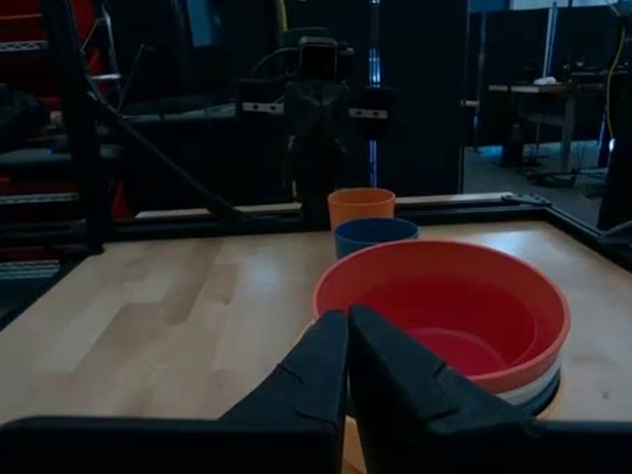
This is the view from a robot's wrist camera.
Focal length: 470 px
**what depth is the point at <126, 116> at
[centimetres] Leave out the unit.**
117.4

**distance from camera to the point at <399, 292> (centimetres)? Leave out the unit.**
35.5

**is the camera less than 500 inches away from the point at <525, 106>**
yes

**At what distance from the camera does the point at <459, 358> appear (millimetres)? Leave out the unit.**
307

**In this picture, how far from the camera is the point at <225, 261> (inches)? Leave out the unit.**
26.0

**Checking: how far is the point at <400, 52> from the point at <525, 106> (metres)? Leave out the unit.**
3.043

